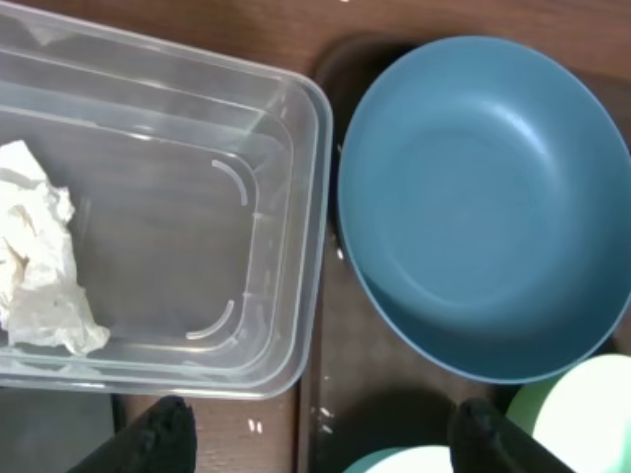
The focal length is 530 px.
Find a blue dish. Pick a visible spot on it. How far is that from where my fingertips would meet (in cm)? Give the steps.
Where the fingertips would meet: pixel (315, 427), depth: about 9.5 cm
Blue dish: pixel (491, 204), depth: about 35.3 cm
Ahead = object depth - fingertip depth = 35.3 - 9.5 = 25.8 cm
Right of the fingertips: about 11.5 cm
Down from the fingertips: about -5.7 cm
Straight-line distance = sqrt(ahead^2 + right^2 + down^2) = sqrt(25.8^2 + 11.5^2 + (-5.7)^2) = 28.8 cm
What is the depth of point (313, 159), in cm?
22.3
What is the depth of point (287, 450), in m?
0.30
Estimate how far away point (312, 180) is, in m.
0.22
